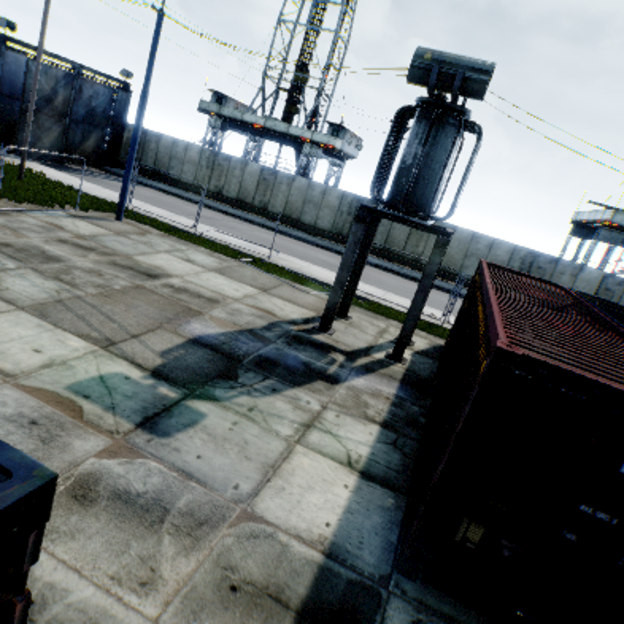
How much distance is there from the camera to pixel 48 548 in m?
4.79

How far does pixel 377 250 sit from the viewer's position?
33.8 meters

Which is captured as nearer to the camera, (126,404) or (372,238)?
(126,404)

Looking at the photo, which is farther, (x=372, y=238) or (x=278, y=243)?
(x=278, y=243)

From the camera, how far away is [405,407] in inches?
441

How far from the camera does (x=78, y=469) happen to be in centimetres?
596

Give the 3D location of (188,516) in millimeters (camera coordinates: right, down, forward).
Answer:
(-1460, 2396, 5861)

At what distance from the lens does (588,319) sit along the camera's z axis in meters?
10.9

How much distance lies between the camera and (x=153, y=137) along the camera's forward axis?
3708cm

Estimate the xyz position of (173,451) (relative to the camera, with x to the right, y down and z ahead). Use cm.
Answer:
(-193, 194, 693)

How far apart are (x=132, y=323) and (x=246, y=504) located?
5662mm

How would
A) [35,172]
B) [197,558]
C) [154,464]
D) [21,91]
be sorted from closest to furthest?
[197,558], [154,464], [35,172], [21,91]

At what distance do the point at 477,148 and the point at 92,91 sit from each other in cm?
2895

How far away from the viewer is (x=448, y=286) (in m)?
31.1

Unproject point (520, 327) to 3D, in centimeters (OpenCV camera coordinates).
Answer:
(293, 22, 753)

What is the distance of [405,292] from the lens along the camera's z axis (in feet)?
84.4

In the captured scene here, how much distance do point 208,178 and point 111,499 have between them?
109 ft

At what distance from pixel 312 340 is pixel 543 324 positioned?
20.3ft

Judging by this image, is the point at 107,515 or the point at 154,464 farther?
the point at 154,464

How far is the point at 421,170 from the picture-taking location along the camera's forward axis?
12807mm

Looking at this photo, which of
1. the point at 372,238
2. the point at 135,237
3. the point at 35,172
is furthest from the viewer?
the point at 35,172

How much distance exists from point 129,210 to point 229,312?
463 inches

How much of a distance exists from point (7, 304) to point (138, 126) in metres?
11.7
